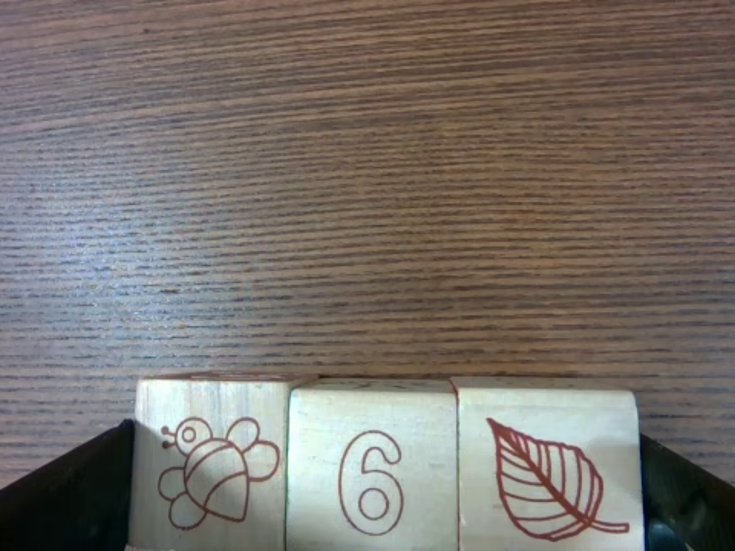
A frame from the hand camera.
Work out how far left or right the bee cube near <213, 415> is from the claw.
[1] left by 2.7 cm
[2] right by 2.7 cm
[1]
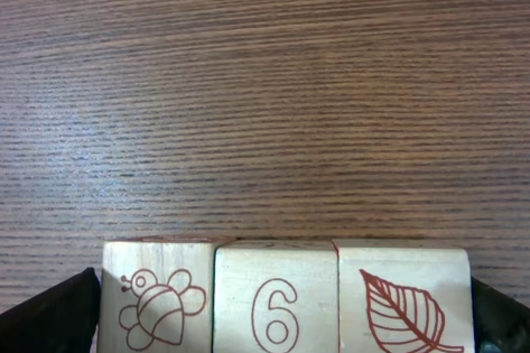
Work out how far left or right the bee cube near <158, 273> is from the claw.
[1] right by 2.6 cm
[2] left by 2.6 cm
[2]
